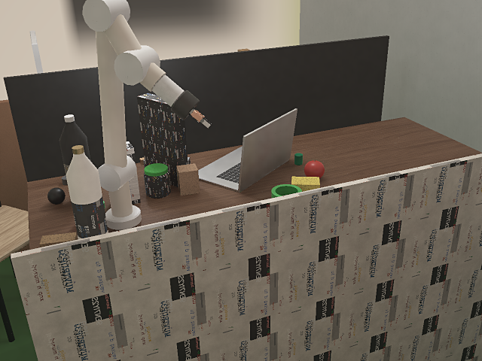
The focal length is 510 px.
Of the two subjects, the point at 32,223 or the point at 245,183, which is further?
the point at 245,183

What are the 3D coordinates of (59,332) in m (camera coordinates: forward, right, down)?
(1.270, -0.451, 0.378)

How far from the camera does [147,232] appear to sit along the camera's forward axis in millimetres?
1250

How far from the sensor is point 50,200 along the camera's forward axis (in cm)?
174.6

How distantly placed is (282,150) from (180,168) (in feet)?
1.363

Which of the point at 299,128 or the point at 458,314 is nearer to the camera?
the point at 458,314

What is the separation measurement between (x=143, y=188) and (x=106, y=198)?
140 millimetres

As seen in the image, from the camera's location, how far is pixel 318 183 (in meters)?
1.775

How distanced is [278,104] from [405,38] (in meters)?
2.613

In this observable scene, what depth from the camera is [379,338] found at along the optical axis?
1.754 meters

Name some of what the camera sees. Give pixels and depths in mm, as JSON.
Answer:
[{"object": "jar", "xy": [157, 180], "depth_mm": 1758}, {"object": "box", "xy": [187, 179], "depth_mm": 1788}]

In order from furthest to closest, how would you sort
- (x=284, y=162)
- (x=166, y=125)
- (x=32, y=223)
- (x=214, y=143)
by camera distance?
(x=214, y=143)
(x=284, y=162)
(x=166, y=125)
(x=32, y=223)

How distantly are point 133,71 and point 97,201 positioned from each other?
1.280 feet

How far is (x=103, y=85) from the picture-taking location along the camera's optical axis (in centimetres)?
141.9

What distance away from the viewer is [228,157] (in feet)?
6.807

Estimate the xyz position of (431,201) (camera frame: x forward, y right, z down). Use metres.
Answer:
(1.577, 0.586, 0.064)

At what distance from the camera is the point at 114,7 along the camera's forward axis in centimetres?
131.7

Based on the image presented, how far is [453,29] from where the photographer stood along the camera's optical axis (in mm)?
3959
